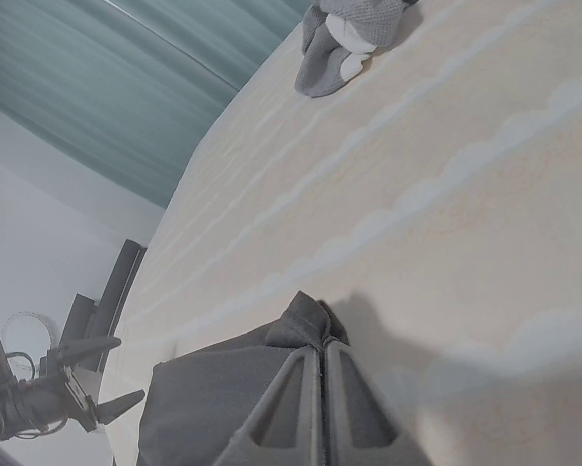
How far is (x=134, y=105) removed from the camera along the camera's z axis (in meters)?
1.601

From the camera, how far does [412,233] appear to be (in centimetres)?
10.9

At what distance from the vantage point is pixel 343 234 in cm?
14.7

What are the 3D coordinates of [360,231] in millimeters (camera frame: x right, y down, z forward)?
(37, -1, 137)

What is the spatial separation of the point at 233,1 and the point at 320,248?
4.990ft

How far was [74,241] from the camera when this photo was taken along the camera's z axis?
85.32 inches

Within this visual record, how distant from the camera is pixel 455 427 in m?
0.063

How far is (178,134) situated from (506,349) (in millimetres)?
2115

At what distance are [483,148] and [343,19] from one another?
0.776 feet

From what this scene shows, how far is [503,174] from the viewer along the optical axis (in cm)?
8.2

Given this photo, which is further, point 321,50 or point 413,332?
point 321,50

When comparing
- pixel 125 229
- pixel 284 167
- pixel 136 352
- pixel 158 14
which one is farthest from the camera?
pixel 125 229

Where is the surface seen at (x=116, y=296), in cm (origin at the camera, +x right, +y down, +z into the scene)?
(-153.9, 57.4, 205.7)

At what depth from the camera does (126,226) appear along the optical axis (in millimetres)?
2273

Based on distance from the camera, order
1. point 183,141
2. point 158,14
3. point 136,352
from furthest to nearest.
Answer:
point 183,141 → point 158,14 → point 136,352

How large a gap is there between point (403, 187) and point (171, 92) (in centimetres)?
186.5

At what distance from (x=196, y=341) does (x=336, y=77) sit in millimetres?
300

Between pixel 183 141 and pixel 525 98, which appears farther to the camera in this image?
pixel 183 141

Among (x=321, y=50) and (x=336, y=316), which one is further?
(x=321, y=50)

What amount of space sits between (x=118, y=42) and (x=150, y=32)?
257 millimetres

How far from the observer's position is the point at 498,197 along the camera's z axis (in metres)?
0.082

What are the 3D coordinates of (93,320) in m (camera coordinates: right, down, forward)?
(-1.653, 0.746, 1.867)

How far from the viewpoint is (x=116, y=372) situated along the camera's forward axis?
0.609 m
